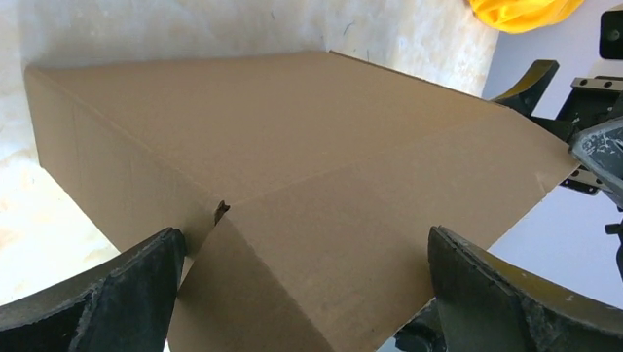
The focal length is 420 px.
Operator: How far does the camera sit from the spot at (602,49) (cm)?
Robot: 36.0
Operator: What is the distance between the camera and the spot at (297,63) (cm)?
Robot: 33.7
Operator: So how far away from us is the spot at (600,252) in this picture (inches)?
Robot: 29.4
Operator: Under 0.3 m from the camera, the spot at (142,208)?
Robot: Yes.
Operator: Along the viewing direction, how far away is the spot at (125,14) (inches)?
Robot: 10.3
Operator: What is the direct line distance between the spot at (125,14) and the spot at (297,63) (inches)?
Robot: 5.1
